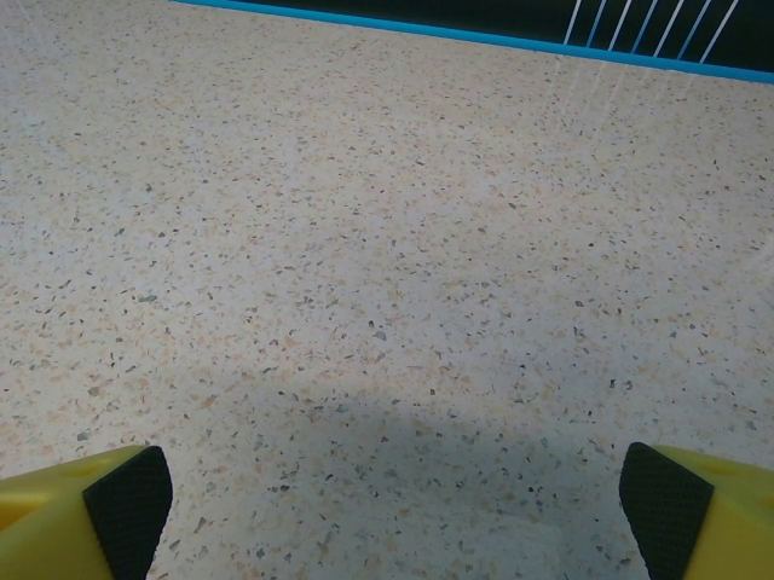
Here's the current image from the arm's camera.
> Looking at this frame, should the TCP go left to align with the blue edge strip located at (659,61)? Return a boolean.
False
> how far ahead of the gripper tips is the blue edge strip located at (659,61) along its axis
33.6cm.
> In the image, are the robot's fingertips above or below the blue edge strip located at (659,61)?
Below.
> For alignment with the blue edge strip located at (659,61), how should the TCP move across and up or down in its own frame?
Right 20.5cm, then up 7.4cm.
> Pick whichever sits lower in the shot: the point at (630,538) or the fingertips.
The point at (630,538).
